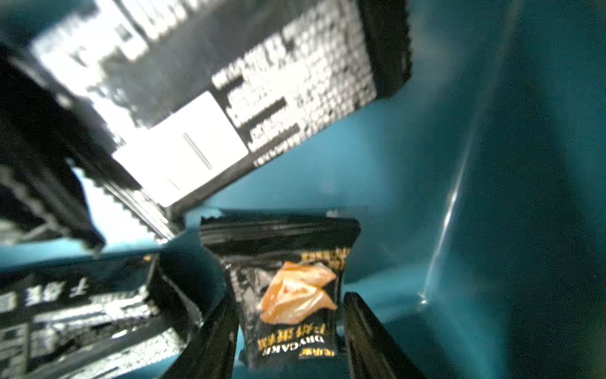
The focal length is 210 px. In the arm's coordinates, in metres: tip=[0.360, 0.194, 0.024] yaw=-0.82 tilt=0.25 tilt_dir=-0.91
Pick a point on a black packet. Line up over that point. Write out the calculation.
Black packet: pixel (281, 257)
Where the gripper would land: (296, 308)
Gap right in the picture ≈ -0.007 m
Gap up in the picture ≈ 0.032 m
Picture right, in the arm's axes = (cos(yaw), sin(yaw)) = (cos(-0.82), sin(-0.82)) = (0.682, -0.731)
Picture up, in the arm's axes = (-sin(yaw), cos(yaw)) = (0.731, 0.682)
Move = gap right × picture right + gap up × picture up = -0.007 × (0.682, -0.731) + 0.032 × (0.731, 0.682) = (0.019, 0.027) m
Goal = tip + move = (0.360, 0.194) + (0.019, 0.027) = (0.379, 0.221) m
Distance to move = √(0.019² + 0.027²) = 0.033 m
Lined up before the move (within 0.02 m)? 0.033 ≥ 0.02, so no
